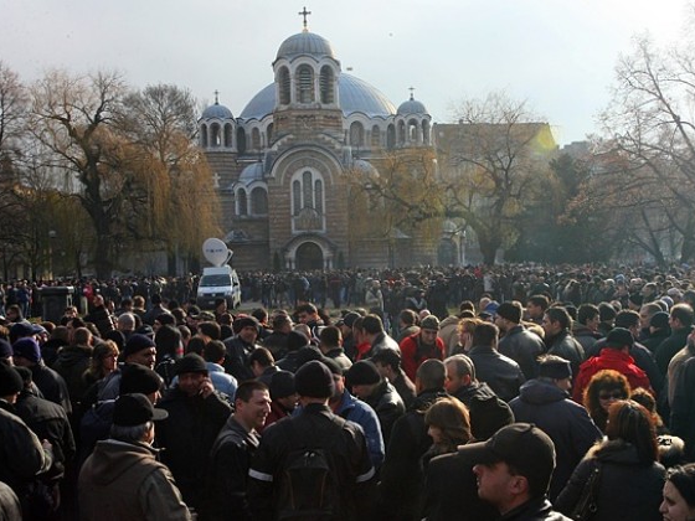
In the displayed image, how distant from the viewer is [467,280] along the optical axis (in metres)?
32.0

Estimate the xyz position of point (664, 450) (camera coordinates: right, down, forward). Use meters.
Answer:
(1.77, 1.06, 4.71)

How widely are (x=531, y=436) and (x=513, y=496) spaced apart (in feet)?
0.81

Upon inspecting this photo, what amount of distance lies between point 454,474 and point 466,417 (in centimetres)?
48

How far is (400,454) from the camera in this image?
16.4 feet

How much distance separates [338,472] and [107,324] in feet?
28.0

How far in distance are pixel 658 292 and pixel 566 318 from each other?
8.75 meters

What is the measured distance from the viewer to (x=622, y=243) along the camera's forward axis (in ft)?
167

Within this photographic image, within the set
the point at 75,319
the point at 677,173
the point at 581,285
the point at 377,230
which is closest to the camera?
the point at 75,319

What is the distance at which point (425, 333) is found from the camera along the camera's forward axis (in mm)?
8817

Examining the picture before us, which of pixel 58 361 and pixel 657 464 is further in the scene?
pixel 58 361

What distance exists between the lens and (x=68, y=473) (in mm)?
6658

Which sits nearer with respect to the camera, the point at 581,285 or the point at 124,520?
the point at 124,520

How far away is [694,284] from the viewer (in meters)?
16.9

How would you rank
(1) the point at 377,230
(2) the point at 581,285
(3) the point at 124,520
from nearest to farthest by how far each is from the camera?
(3) the point at 124,520 < (2) the point at 581,285 < (1) the point at 377,230

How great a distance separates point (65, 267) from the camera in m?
40.4

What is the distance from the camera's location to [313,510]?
14.6 feet

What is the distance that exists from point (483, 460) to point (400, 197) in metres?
40.2

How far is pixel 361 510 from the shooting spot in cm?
495

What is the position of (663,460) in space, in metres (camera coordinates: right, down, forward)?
(1.76, 1.12, 4.70)

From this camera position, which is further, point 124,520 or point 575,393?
point 575,393

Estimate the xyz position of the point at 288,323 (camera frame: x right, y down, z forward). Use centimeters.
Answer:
(-66, 71, 955)

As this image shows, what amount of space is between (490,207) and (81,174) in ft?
67.3
